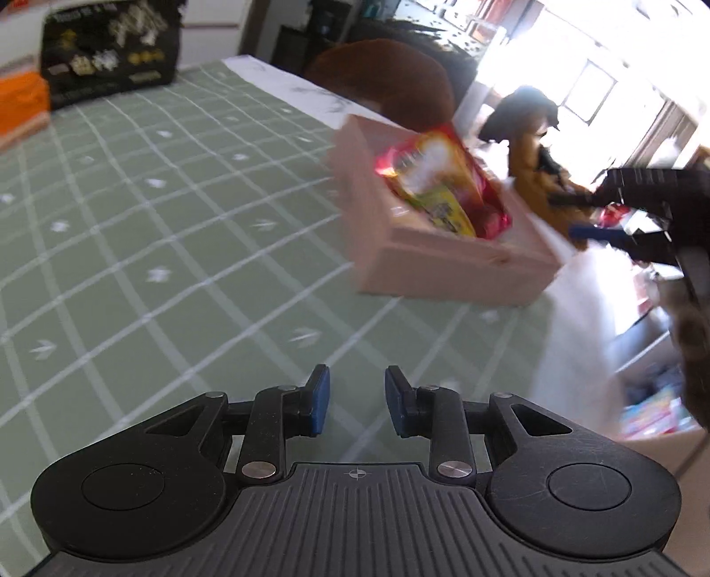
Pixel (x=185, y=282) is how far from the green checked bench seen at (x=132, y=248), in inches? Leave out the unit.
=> 2.1
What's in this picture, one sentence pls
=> A wrist-camera view of a black gripper over a green checked tabletop, with a pink box holding shiny red and yellow packaging and a second robot gripper off to the right.
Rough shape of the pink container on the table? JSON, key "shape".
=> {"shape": "rectangular"}
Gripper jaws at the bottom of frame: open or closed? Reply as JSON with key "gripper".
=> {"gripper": "open"}
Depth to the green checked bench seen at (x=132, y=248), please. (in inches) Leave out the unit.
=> 7.9
